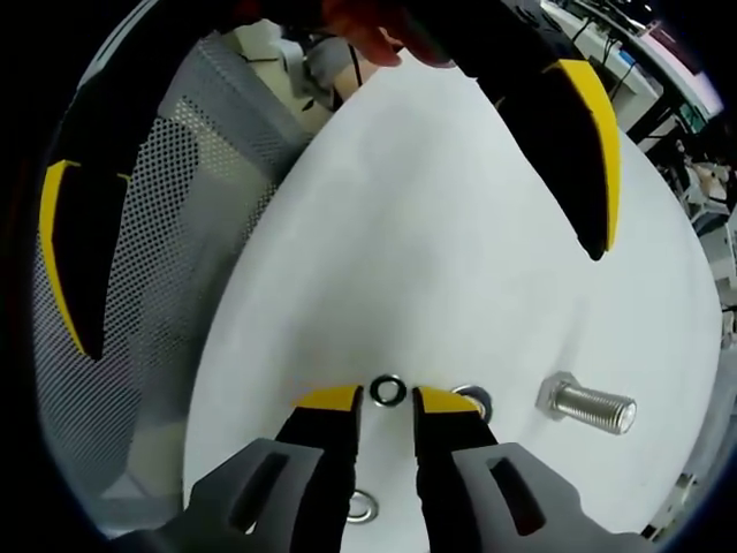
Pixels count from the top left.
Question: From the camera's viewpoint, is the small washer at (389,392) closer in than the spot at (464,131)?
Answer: Yes.

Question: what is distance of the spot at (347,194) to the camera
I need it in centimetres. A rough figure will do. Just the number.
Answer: 14

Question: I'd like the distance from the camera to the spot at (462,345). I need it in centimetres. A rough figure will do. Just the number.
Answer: 12

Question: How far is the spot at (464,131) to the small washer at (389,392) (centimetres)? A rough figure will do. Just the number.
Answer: 18

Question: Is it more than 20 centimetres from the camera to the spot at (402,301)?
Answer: No.

